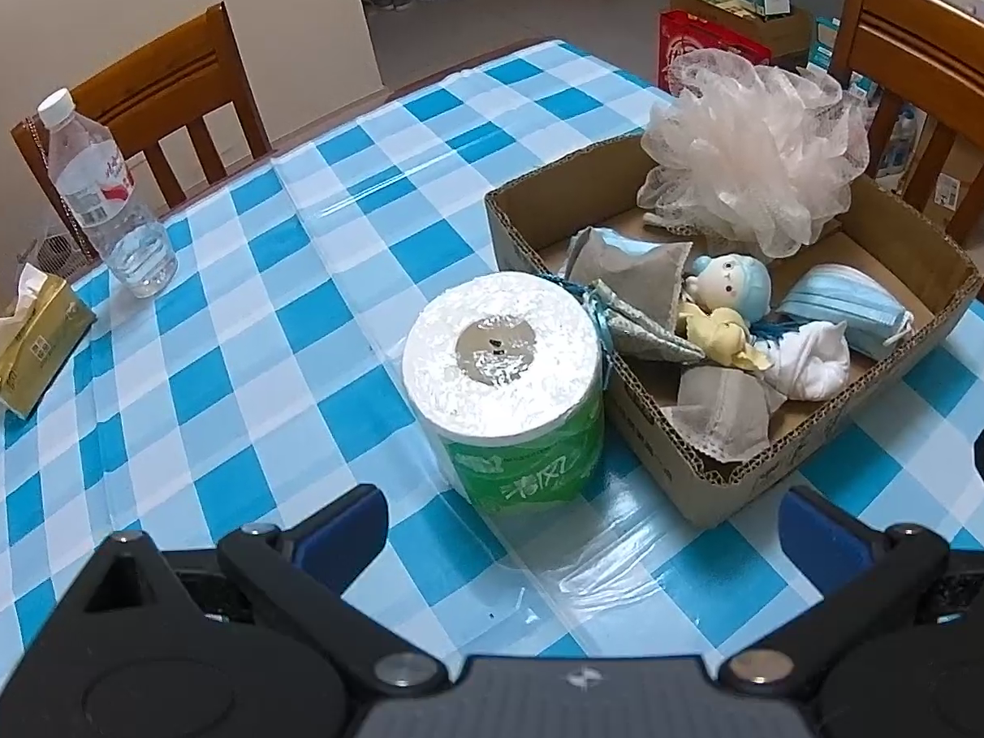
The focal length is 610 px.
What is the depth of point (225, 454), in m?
0.378
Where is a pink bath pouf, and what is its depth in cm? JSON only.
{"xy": [753, 167], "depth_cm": 37.0}
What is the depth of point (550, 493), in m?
0.327
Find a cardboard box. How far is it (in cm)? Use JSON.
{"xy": [709, 494], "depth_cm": 28.8}
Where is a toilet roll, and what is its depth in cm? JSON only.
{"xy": [504, 387], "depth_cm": 28.3}
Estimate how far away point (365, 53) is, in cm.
194.9
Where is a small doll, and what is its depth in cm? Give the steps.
Position in the image: (724, 297)
Opposite edges: (690, 271), (771, 296)
Span in pixels = √((771 - 690)² + (296 - 271)²) = 85 px
Physical span ≈ 5.6 cm
Distance from the camera = focal length × physical span / span in pixels = 610 × 5.6 / 85 = 40.2 cm
